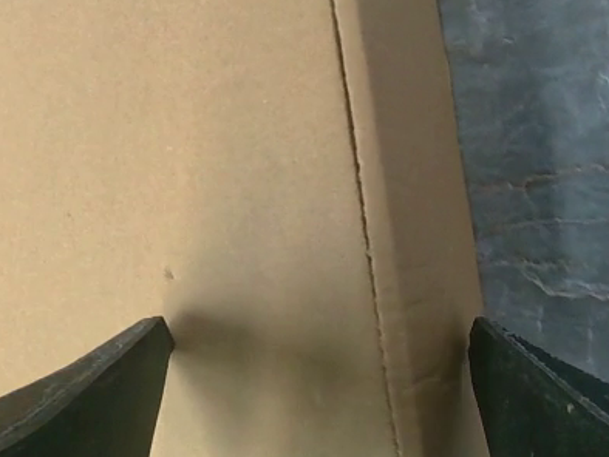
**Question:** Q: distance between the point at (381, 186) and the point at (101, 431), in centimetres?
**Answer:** approximately 7.1 cm

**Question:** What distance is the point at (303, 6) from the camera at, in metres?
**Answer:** approximately 0.134 m

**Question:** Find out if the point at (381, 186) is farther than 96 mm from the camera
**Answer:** yes

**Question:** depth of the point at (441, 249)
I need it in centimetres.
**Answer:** approximately 14.6 cm

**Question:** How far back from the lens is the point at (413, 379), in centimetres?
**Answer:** approximately 12.5 cm

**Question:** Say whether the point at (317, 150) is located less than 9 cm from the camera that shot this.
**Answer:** no

